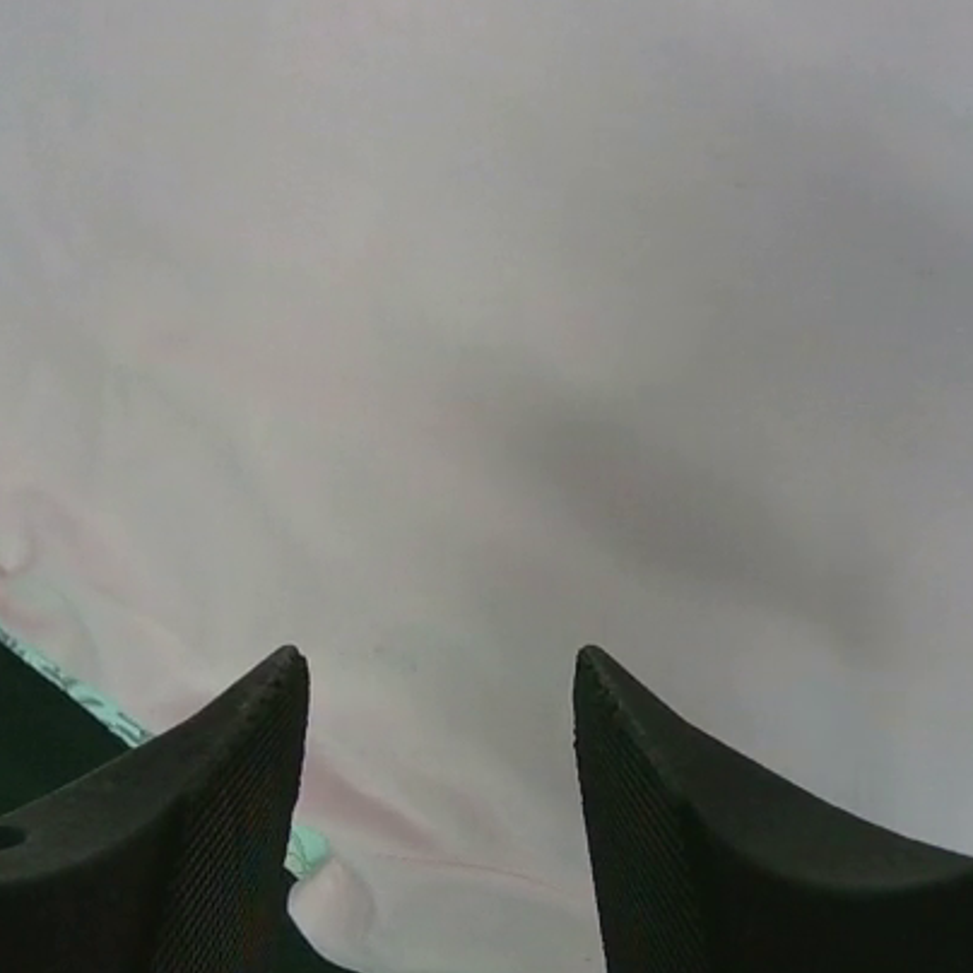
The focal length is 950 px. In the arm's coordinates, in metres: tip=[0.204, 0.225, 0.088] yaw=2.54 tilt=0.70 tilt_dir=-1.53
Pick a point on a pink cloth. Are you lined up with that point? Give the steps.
Pink cloth: pixel (432, 321)
Going straight down, the gripper lands at: (592, 537)
Gap right in the image ≈ -0.039 m
Gap up in the image ≈ 0.046 m
Image right, in the arm's axes = (cos(yaw), sin(yaw)) = (cos(2.54), sin(2.54)) = (-0.824, 0.566)
Image up, in the arm's axes = (-sin(yaw), cos(yaw)) = (-0.566, -0.824)
Move = gap right × image right + gap up × image up = -0.039 × (-0.824, 0.566) + 0.046 × (-0.566, -0.824) = (0.006, -0.060) m
Target = tip + move = (0.204, 0.225) + (0.006, -0.060) = (0.210, 0.165) m
Length of the move = √(0.006² + (-0.060)²) = 0.060 m
Lined up (within 0.02 m)? 0.060 ≥ 0.02, so no
